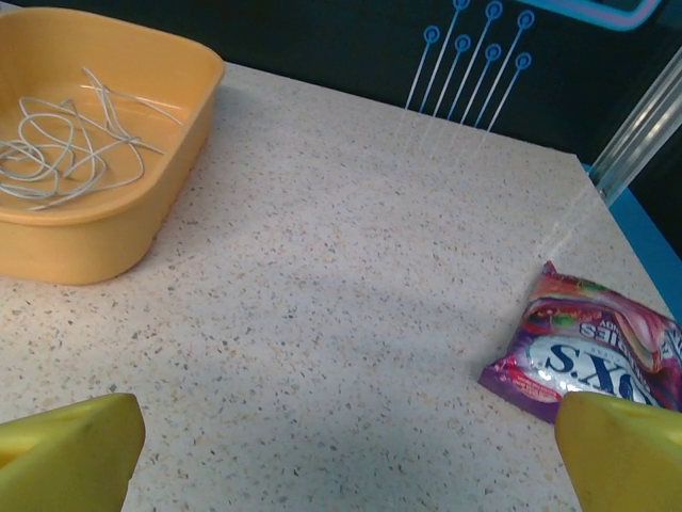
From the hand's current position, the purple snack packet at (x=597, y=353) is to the right.
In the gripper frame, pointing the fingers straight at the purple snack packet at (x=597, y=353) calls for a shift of 5.5in to the right and 3.0in down.
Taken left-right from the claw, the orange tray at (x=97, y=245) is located 5.0in to the left.
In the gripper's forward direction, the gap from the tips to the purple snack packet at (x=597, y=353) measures 4.5in.
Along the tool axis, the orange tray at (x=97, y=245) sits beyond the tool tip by 4.9in.
